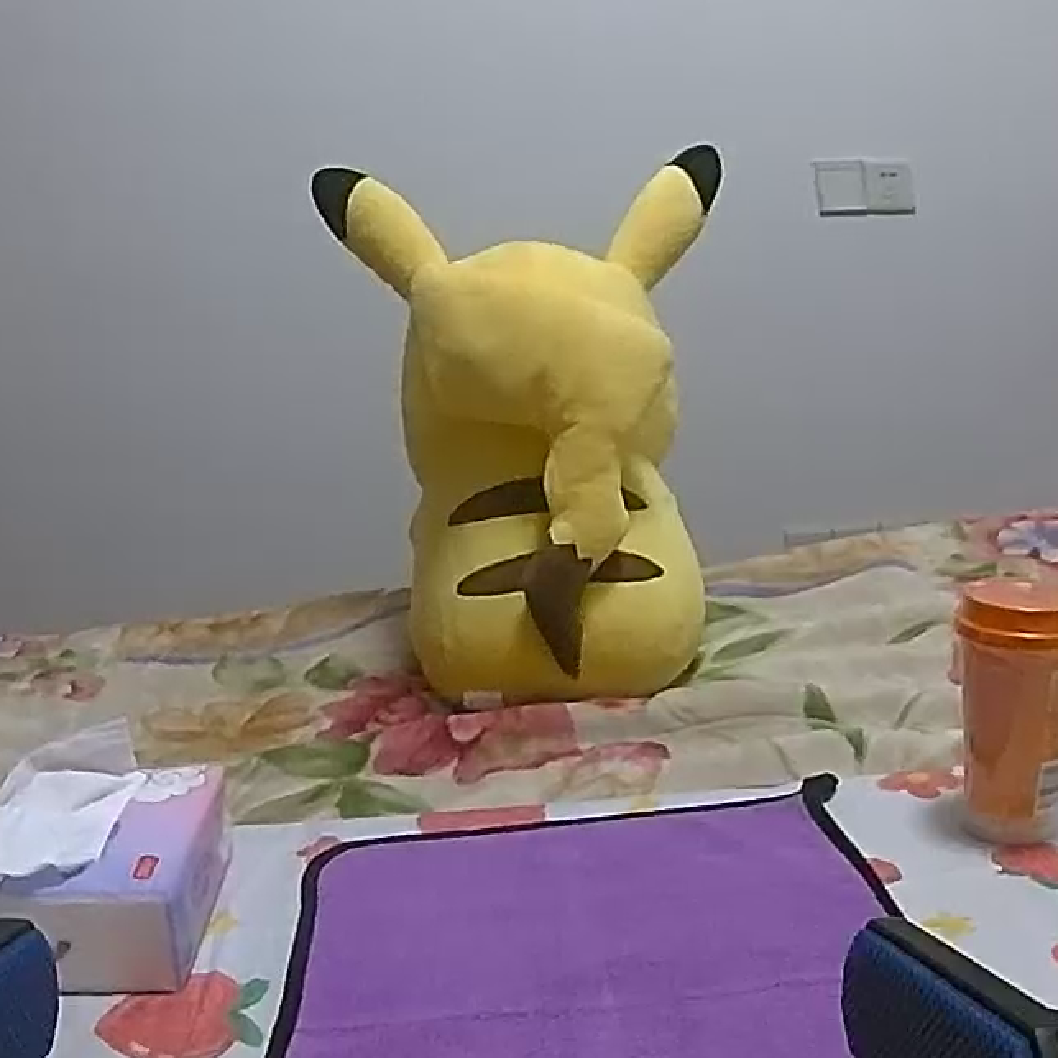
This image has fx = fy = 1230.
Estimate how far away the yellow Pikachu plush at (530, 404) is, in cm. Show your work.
Actual size ≈ 35.6 cm
Edges: (520, 241), (549, 697)
Apparent size = √((549 − 520)² + (697 − 241)²) = 457 px
Depth = focal length × actual size ÷ apparent size = 1230 × 35.6 ÷ 457 = 95.8 cm
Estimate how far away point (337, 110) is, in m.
1.764
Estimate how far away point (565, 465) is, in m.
0.879
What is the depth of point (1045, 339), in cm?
189.1
